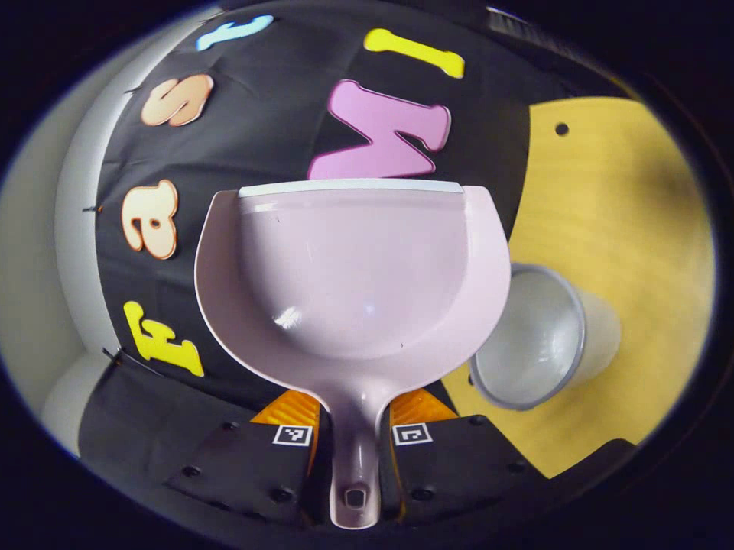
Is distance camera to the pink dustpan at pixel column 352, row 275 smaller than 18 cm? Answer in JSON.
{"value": true}
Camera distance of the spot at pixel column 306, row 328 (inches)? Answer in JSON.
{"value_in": 5.4}
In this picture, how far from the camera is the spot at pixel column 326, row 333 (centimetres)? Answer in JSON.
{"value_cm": 13.7}
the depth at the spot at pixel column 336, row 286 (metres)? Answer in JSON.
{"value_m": 0.139}
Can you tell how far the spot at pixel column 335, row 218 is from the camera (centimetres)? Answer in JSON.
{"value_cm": 13.9}
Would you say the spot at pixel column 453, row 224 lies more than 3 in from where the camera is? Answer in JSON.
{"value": true}
